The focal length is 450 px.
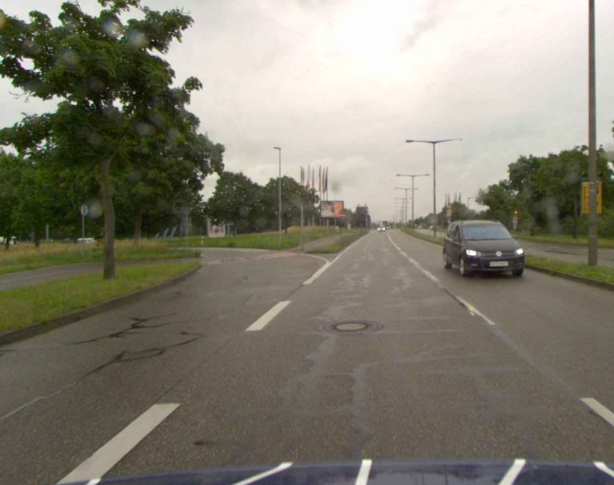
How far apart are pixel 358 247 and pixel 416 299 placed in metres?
24.1

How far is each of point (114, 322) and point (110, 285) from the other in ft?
13.4

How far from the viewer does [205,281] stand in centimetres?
1644

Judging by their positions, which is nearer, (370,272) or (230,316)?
(230,316)

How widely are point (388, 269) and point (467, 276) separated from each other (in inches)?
157

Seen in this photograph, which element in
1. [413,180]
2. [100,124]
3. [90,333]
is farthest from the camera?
[413,180]

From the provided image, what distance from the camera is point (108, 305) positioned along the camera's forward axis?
1127 cm

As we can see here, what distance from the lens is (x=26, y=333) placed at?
8.34m

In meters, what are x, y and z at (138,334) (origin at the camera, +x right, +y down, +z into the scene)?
(-2.87, 1.60, 8.49)

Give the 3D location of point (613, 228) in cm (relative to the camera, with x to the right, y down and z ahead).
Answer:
(3178, -143, 4274)

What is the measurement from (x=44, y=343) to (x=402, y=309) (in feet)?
21.0

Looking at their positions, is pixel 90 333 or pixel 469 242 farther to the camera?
pixel 469 242

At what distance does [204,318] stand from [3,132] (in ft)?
27.9

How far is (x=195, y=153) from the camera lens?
33668 mm

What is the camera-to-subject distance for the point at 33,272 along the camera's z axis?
65.4ft

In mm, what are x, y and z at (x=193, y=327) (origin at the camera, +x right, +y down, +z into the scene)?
(-1960, 1532, 8622)

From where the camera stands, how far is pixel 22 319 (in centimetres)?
912

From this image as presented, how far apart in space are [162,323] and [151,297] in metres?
4.15

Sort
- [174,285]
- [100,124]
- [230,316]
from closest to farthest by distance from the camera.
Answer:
[230,316], [100,124], [174,285]

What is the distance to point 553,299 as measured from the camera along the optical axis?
9371 millimetres

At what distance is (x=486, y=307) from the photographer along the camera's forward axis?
875 centimetres

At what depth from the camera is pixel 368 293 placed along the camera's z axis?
11622mm

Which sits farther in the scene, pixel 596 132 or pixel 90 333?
pixel 596 132
